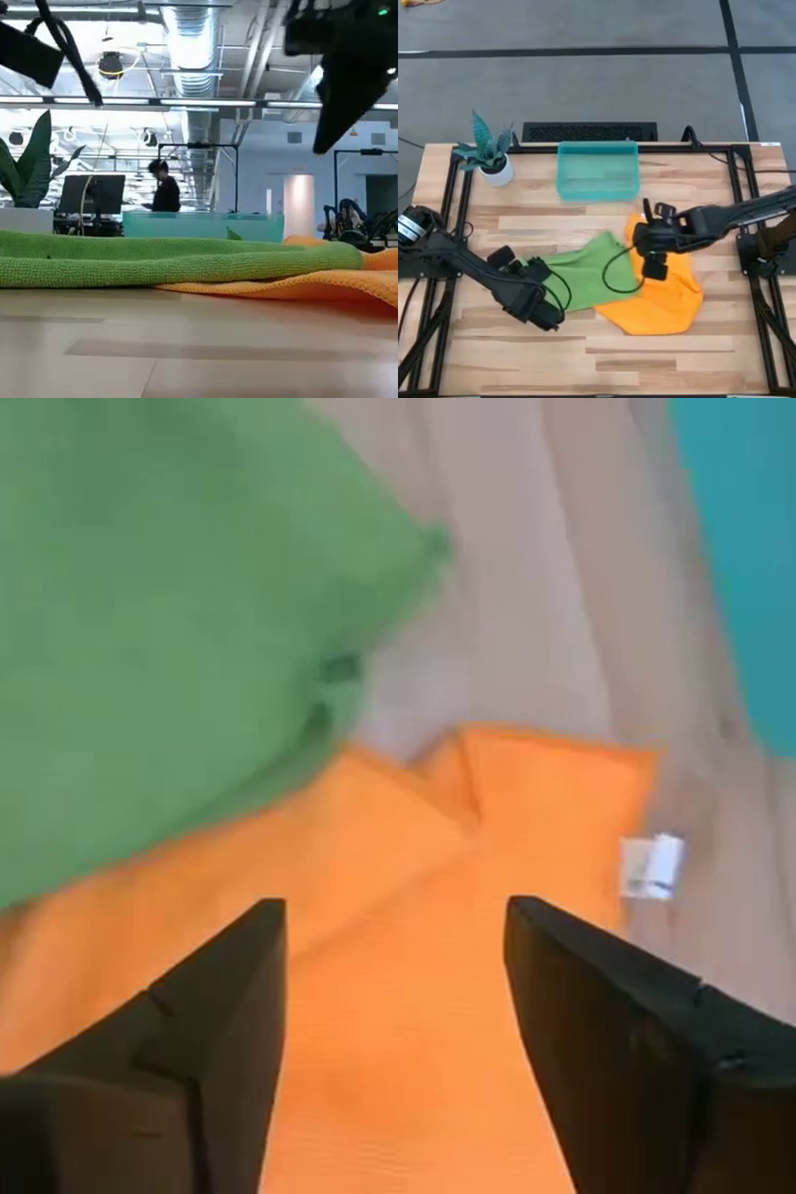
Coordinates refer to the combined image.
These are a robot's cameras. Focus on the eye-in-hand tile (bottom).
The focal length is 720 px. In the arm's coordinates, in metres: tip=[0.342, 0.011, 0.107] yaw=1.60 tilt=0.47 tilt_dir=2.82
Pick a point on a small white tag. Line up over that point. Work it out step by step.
Small white tag: at (648, 865)
Spot straight below the gripper: (293, 891)
Offset right in the image ≈ 0.126 m
Offset up in the image ≈ 0.009 m
Image right, in the arm's axes = (cos(yaw), sin(yaw)) = (cos(1.60), sin(1.60)) = (-0.029, 1.000)
Image up, in the arm's axes = (-sin(yaw), cos(yaw)) = (-1.000, -0.029)
Move = offset right × image right + offset up × image up = 0.126 × (-0.029, 1.000) + 0.009 × (-1.000, -0.029) = (-0.013, 0.126) m
New position = tip + move = (0.342, 0.011) + (-0.013, 0.126) = (0.329, 0.137) m
Distance to move = √((-0.013)² + 0.126²) = 0.127 m
Lined up before the move (within 0.02 m)? 0.127 ≥ 0.02, so no
